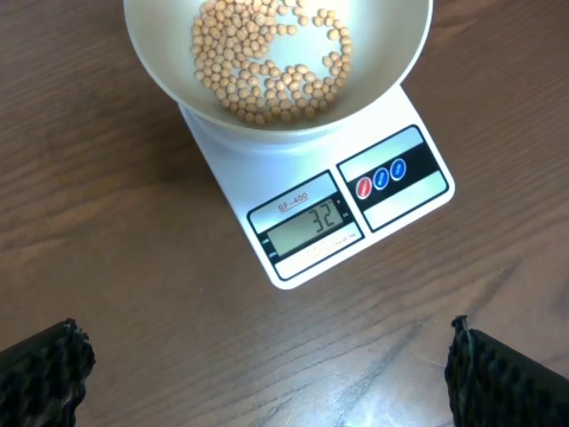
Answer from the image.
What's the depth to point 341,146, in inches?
about 10.9 in
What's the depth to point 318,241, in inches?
about 10.7 in
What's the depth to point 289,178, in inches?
about 10.8 in
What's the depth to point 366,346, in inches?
about 11.0 in
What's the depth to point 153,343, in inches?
about 10.8 in
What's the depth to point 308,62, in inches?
about 10.6 in
